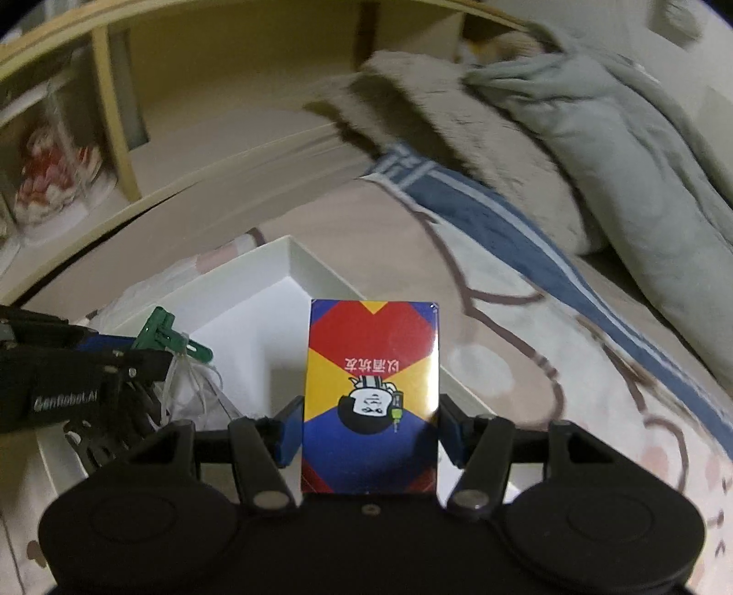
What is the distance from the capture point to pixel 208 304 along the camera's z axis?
26.7 centimetres

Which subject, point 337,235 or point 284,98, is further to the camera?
point 284,98

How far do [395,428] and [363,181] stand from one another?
34.8cm

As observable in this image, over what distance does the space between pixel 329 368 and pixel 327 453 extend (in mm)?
34

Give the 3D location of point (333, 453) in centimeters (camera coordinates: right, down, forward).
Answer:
(-1.5, 5.1, 12.3)

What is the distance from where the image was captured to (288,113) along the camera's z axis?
21.49 inches

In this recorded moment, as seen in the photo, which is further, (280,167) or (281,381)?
(280,167)

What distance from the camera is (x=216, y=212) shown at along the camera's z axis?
38.3 centimetres

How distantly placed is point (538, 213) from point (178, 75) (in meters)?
0.663

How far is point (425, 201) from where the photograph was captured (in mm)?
406

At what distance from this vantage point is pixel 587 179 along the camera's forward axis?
35.7 cm

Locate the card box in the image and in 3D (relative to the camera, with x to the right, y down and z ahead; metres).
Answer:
(371, 394), at (-0.001, 0.029, 0.130)

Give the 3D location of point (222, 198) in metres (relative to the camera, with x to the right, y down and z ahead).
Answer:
(-0.198, -0.159, 0.400)

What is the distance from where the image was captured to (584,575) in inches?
1.25

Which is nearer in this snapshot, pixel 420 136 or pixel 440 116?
pixel 440 116

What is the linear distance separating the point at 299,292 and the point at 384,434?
21.4cm

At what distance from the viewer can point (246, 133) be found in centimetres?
48.1

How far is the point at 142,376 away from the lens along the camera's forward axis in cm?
15.4
